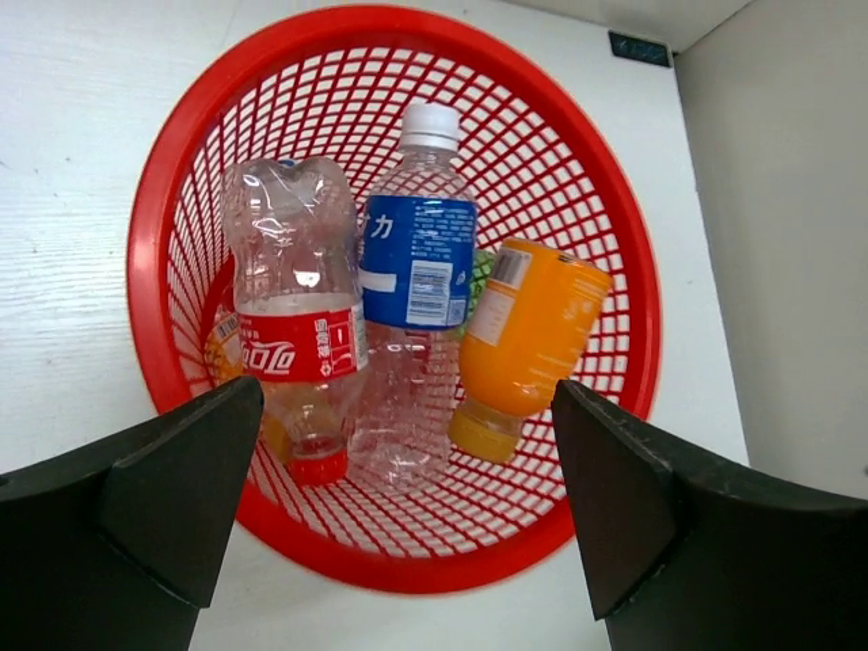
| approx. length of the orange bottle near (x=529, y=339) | 11.8 centimetres. |
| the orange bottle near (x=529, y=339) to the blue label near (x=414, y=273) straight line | 6.8 centimetres. |
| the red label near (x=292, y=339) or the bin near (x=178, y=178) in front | The bin. |
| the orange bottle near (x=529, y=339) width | 5.9 centimetres. |
